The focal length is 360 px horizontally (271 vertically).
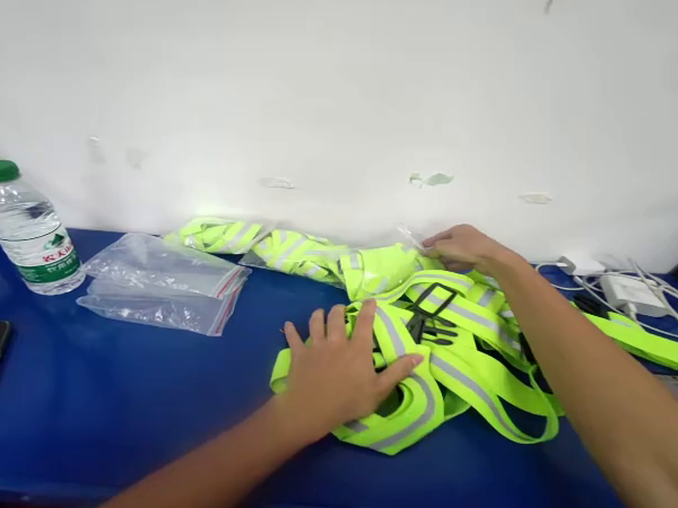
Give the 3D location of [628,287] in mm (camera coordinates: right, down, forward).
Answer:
(404, 56, 568)

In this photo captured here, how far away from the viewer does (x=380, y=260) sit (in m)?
0.484

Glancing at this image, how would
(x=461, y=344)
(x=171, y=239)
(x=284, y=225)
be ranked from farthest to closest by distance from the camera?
1. (x=284, y=225)
2. (x=171, y=239)
3. (x=461, y=344)

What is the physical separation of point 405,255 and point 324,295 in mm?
135

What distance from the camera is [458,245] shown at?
44.7 centimetres

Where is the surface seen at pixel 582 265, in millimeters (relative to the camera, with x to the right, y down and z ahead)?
(376, 18, 616)

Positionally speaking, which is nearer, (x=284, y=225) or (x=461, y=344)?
(x=461, y=344)

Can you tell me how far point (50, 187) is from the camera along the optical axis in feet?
1.644

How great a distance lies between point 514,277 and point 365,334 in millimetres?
169

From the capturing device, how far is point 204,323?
1.289ft

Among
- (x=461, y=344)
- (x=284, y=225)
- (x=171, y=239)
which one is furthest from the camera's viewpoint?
(x=284, y=225)

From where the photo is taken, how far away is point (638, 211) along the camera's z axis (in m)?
0.646

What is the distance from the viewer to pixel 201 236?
485 millimetres

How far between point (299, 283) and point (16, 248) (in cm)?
34.7

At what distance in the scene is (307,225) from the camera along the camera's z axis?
0.551 m

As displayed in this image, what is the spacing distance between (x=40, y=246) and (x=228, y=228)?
0.217 meters

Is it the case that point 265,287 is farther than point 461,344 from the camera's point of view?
Yes

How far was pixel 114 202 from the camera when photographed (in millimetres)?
527

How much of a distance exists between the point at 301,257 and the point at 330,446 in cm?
27.0

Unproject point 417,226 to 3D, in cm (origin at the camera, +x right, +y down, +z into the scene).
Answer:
(12.1, -6.0, 57.5)

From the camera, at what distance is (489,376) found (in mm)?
391

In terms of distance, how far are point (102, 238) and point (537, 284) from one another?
0.662m
